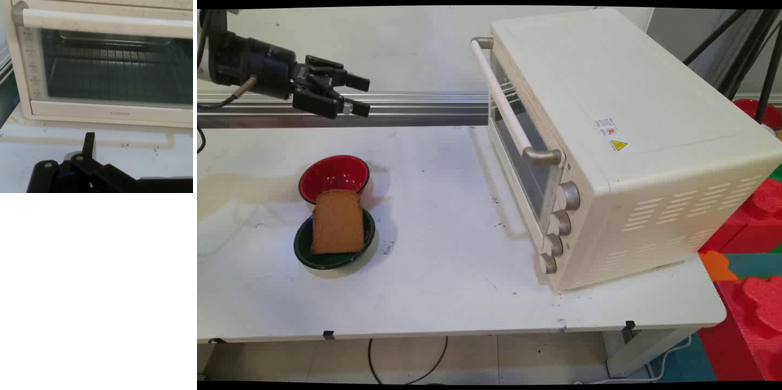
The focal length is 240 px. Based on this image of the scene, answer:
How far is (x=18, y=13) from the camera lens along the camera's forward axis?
1.154 ft

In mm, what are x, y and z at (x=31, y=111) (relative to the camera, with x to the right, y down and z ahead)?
(-135, 32, 516)

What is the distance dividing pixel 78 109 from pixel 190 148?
239mm

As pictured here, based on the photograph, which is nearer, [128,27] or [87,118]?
[128,27]

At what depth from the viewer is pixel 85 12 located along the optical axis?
389 millimetres

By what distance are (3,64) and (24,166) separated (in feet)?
1.464

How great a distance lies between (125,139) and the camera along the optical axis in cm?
49.4

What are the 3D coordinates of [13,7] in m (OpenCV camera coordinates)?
(-0.121, -0.129, 0.361)

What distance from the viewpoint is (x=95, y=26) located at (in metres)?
0.359

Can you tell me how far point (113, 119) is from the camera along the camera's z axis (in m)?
0.514

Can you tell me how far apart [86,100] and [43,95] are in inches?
3.42

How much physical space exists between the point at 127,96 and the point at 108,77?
5.7 centimetres

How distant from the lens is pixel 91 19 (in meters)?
0.356

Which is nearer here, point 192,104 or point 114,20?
point 114,20

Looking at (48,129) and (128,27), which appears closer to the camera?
(128,27)

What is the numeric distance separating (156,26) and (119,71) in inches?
5.79

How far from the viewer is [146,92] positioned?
19.61 inches

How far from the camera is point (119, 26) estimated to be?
0.354 m

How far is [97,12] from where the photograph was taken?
15.29 inches

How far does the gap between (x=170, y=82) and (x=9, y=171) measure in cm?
34.0

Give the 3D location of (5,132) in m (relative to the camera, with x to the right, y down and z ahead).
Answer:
(-0.181, 0.073, 0.495)
